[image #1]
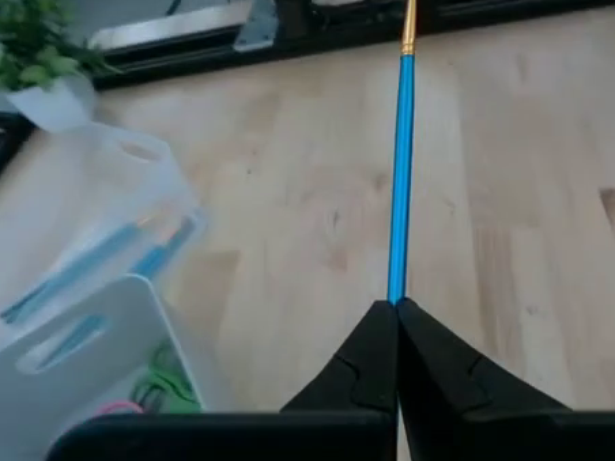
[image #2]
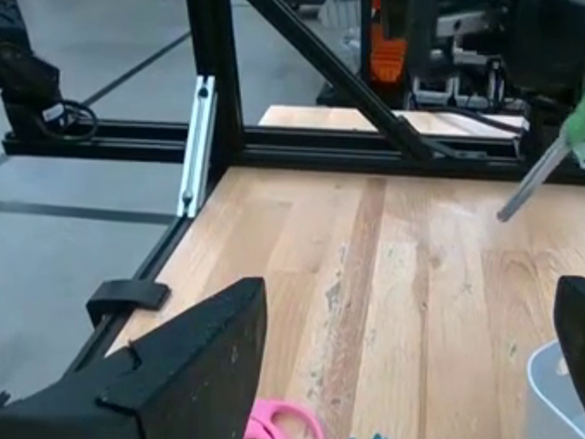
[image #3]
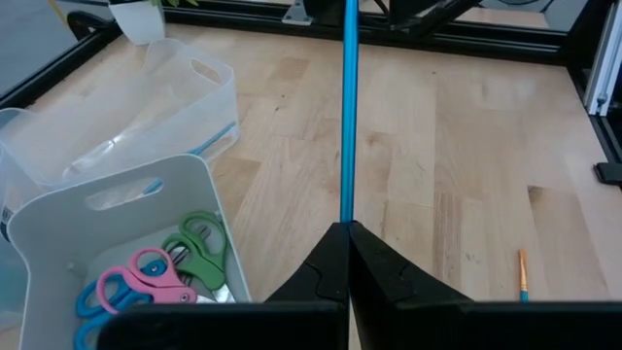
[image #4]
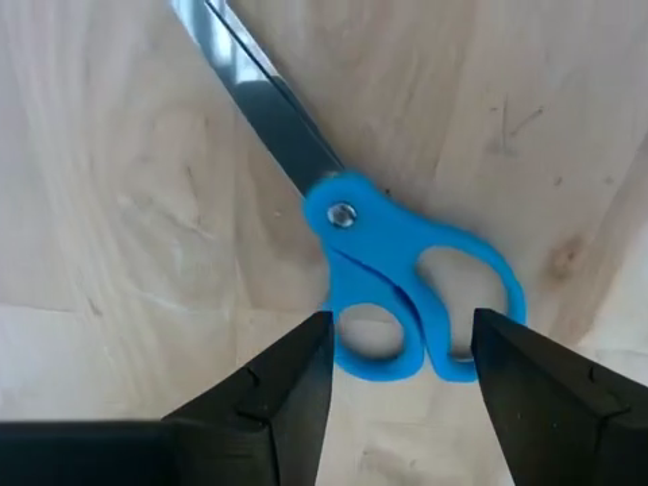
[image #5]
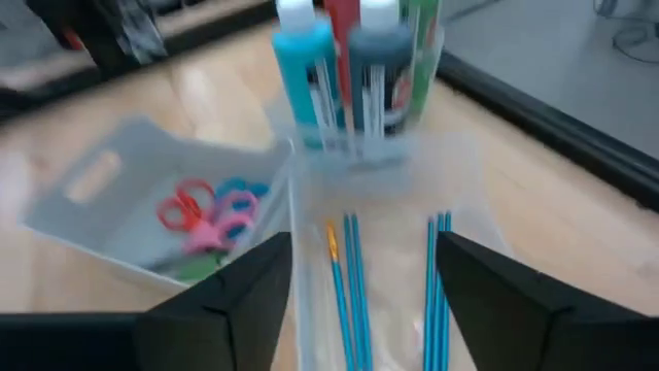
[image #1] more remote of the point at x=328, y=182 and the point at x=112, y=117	The point at x=112, y=117.
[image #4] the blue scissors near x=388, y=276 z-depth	4.3 inches.
